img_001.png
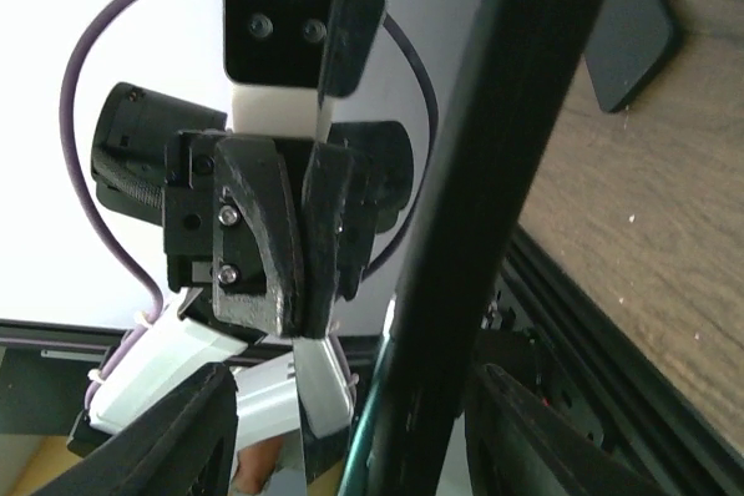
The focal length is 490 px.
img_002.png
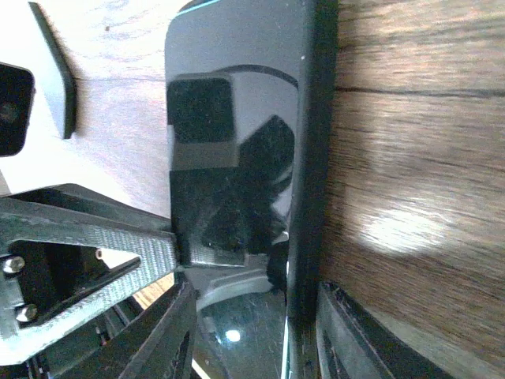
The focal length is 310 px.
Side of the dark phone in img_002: left.
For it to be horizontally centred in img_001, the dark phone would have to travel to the left.
